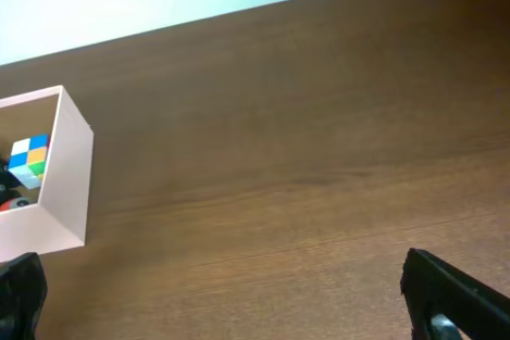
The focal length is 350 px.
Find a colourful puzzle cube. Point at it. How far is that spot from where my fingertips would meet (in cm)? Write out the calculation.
Where the fingertips would meet: at (213, 272), depth: about 9.5 cm
Colourful puzzle cube: at (29, 149), depth: about 47.6 cm
Ahead = object depth - fingertip depth = 47.6 - 9.5 = 38.1 cm
Right of the fingertips: about -25.0 cm
Down from the fingertips: about -2.6 cm
Straight-line distance = sqrt(ahead^2 + right^2 + down^2) = sqrt(38.1^2 + (-25.0)^2 + (-2.6)^2) = 45.6 cm
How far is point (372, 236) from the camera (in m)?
0.38
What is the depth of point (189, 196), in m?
0.45
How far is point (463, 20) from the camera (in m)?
0.58
